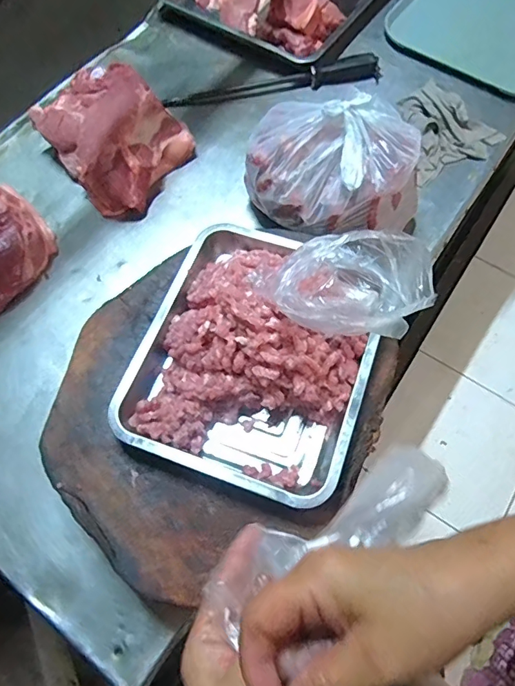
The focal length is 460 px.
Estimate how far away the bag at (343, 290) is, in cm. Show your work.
Opposite edges: (252, 279), (434, 289)
True size ≈ 18.9 cm
Apparent size = √((434 − 252)² + (289 − 279)²) = 182 px
Distance = focal length × true size ÷ apparent size = 460 × 18.9 ÷ 182 = 47.8 cm
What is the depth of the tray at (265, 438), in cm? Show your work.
Opposite edges: (296, 240), (206, 476)
True size ≈ 28.4 cm
Apparent size = √((296 − 206)² + (476 − 240)²) = 253 px
Distance = focal length × true size ÷ apparent size = 460 × 28.4 ÷ 253 = 51.6 cm
